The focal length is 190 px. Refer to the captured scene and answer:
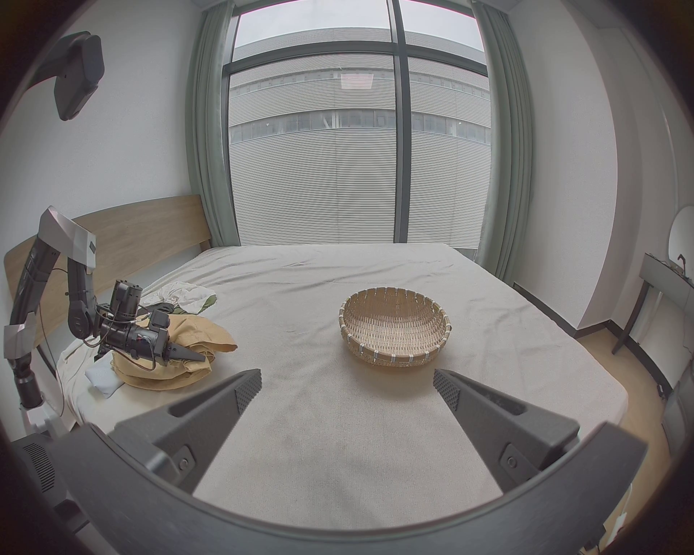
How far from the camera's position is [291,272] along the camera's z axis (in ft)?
2.915

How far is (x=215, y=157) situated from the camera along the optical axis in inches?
42.75

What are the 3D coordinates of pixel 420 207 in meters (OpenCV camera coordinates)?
(0.552, -0.527, 1.307)

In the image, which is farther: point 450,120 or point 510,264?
point 510,264

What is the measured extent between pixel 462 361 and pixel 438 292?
344 millimetres

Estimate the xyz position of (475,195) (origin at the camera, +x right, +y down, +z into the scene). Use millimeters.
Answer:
(1011, -650, 1222)

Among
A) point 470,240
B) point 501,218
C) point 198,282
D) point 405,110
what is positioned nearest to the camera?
point 198,282

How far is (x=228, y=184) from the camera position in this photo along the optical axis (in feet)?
4.172

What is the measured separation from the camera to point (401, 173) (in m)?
1.227

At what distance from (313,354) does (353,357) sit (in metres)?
0.096

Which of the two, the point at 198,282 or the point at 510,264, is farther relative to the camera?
the point at 510,264

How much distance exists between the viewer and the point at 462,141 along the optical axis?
3.518 feet

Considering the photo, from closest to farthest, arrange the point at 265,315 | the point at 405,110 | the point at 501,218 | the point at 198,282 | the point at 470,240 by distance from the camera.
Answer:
the point at 265,315 < the point at 198,282 < the point at 405,110 < the point at 501,218 < the point at 470,240

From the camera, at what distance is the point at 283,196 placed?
1382 millimetres

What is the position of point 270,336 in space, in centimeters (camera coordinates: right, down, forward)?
(-21.3, 16.2, 48.7)

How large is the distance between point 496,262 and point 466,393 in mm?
1713

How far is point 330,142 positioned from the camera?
123.1cm

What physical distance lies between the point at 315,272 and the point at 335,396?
0.628 m

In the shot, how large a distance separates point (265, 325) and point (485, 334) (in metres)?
0.649

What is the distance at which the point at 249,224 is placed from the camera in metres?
1.462

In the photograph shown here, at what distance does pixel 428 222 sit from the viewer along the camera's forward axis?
1.345 meters

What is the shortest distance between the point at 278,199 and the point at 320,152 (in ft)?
1.622
